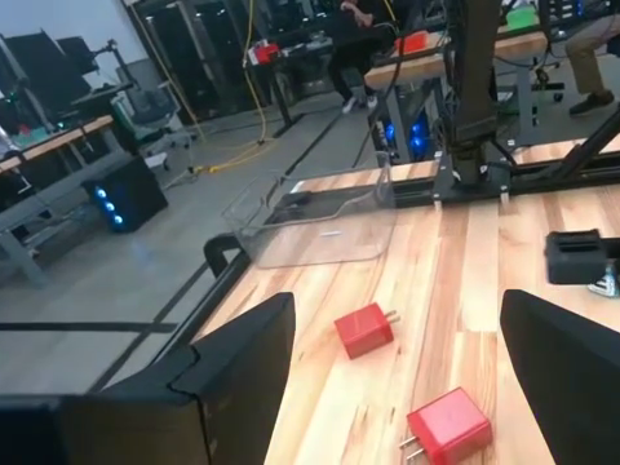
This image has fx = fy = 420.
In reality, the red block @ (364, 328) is 56 millimetres wide.
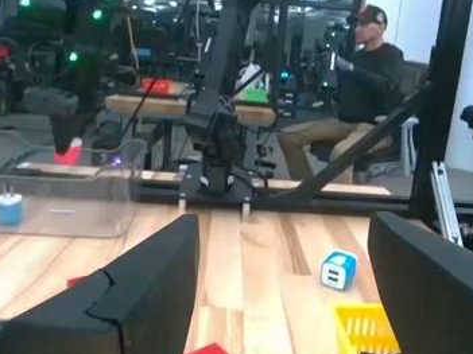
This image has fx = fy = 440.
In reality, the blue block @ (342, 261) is 41 millimetres wide.
